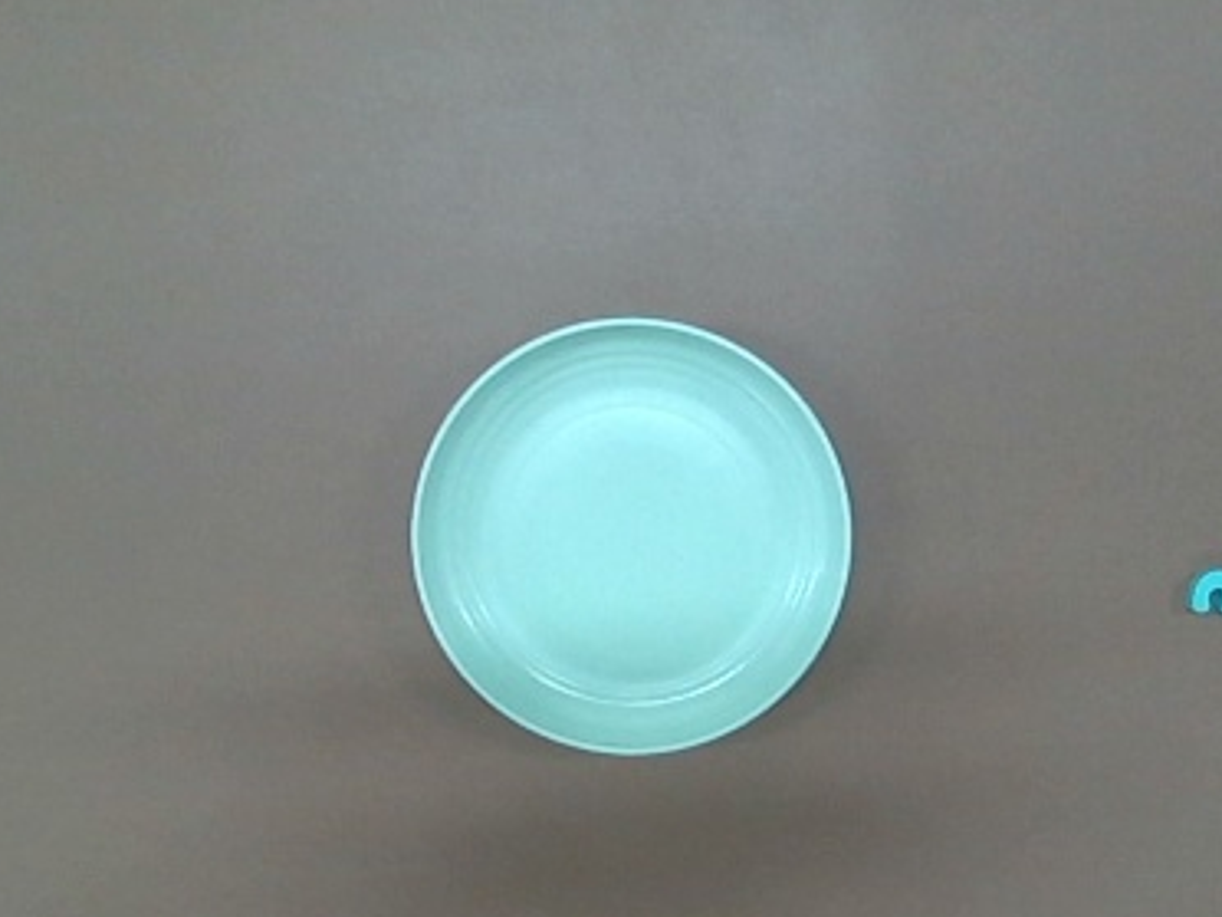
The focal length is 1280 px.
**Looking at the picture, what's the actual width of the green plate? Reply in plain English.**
The green plate has a width of 19.4 cm.

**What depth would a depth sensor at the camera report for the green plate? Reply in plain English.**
Looking through the camera, the green plate is about 58.4 cm away.

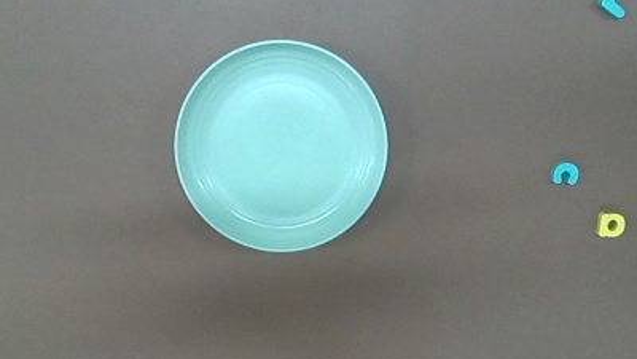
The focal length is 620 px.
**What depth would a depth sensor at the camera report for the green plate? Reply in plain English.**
Looking through the camera, the green plate is about 58.2 cm away.

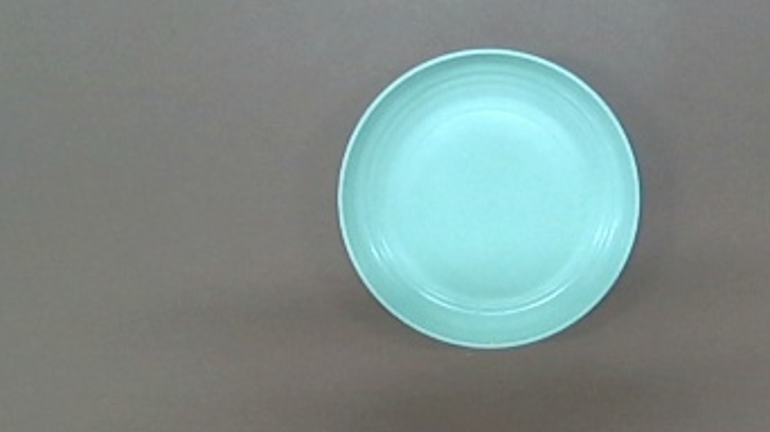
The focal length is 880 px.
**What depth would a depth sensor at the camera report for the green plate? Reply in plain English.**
Looking through the camera, the green plate is about 58.3 cm away.

